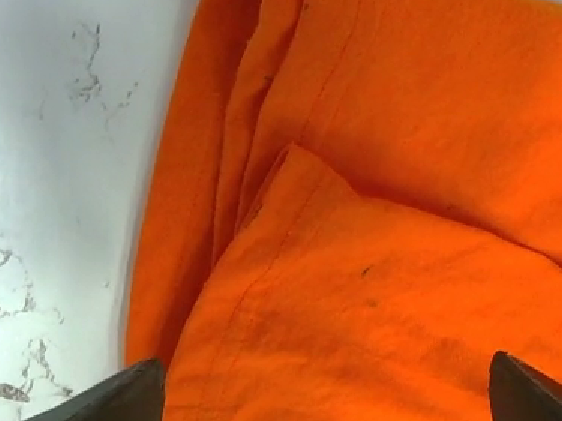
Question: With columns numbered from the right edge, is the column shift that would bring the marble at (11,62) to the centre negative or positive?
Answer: Negative.

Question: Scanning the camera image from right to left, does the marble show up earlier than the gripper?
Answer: No.

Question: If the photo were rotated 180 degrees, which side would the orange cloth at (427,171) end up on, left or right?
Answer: Left.

